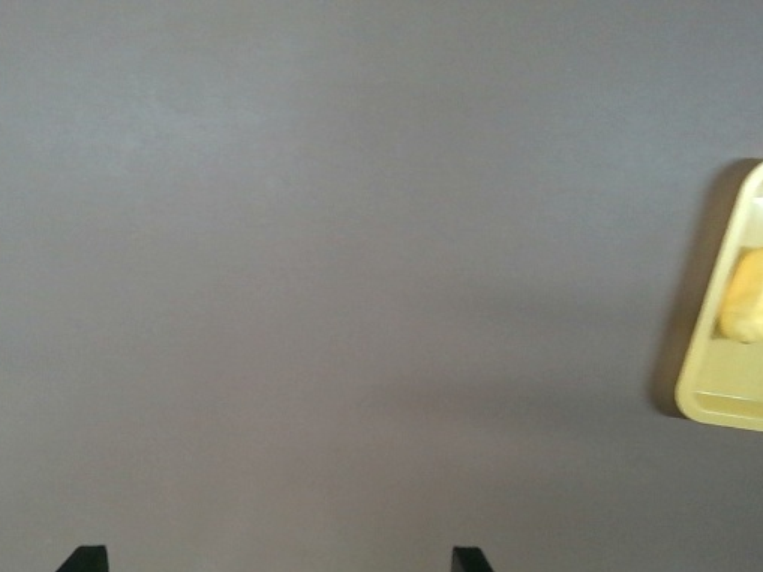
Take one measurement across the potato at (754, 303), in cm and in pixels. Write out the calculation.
Real span ≈ 9.0 cm
Edges: (754, 249), (754, 342)
Apparent span = 342 − 249 = 93 px
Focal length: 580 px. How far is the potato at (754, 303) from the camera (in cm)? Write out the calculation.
Depth = focal length × real span ÷ apparent span = 580 × 9.0 ÷ 93 = 56.1 cm
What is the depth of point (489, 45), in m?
0.535
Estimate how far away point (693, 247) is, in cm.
56.8
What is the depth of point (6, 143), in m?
0.595
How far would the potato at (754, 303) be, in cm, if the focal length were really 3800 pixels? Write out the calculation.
Depth = focal length × real span ÷ apparent span = 3800 × 9.0 ÷ 93 = 367.7 cm
